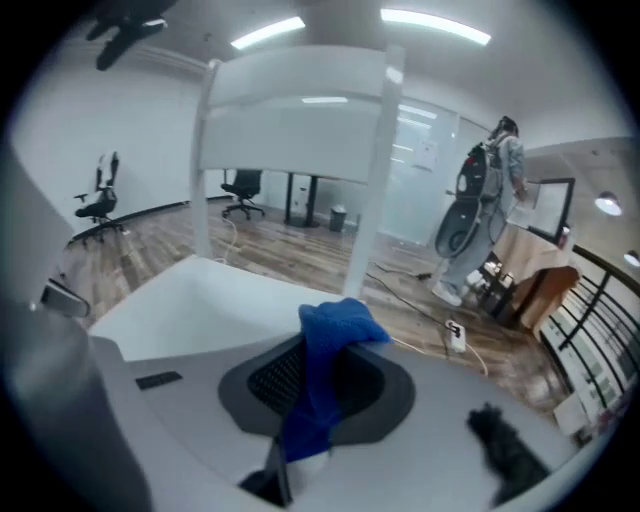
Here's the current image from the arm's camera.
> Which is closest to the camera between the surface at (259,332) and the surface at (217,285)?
surface at (259,332)
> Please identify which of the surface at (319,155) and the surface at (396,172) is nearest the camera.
surface at (319,155)
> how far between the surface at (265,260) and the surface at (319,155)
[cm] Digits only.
109.1
